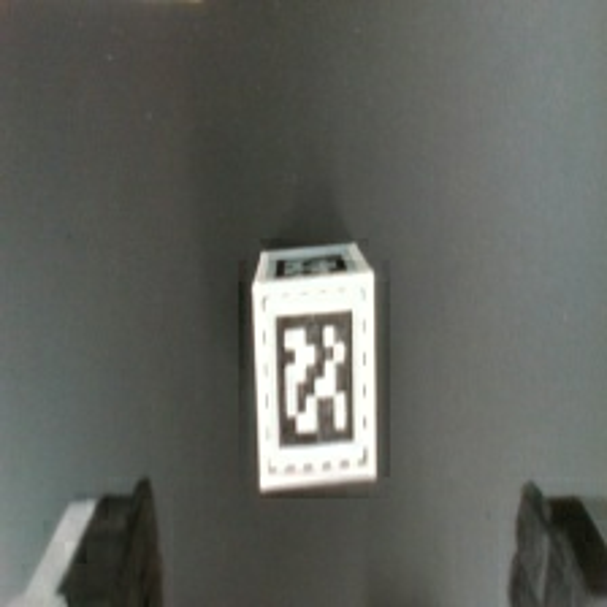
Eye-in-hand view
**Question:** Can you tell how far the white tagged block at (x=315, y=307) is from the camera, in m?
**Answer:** About 0.109 m.

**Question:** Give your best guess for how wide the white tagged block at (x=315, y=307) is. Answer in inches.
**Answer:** I'd say 1.2 in.

